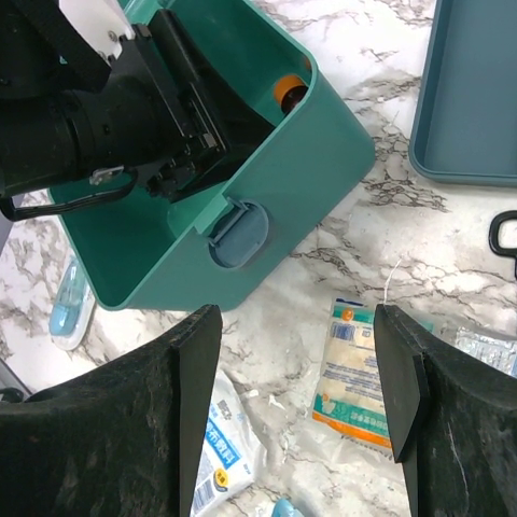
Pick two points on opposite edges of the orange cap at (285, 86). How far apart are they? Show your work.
Real size ≈ 2.5 cm
Endpoints: (274, 96), (298, 76)
Apparent size = √((298 - 274)² + (96 - 76)²) = 31 px
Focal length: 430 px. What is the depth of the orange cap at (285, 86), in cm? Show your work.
Distance from the camera = focal length · real size / apparent size = 430 · 2.5 / 31 = 34.7 cm
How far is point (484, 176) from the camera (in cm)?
28.7
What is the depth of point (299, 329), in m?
0.358
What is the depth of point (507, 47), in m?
0.313
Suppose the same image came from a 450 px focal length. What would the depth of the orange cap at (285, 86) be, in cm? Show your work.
Distance from the camera = focal length · real size / apparent size = 450 · 2.5 / 31 = 36.3 cm
